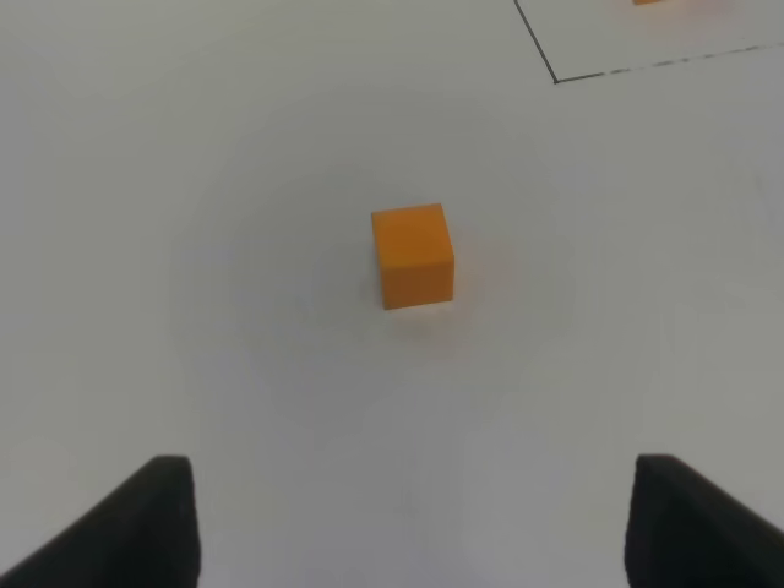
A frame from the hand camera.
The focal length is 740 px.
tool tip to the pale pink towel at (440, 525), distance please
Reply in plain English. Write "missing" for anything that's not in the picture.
missing
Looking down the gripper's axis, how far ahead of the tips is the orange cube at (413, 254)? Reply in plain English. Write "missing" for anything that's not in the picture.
Around 0.251 m forward.
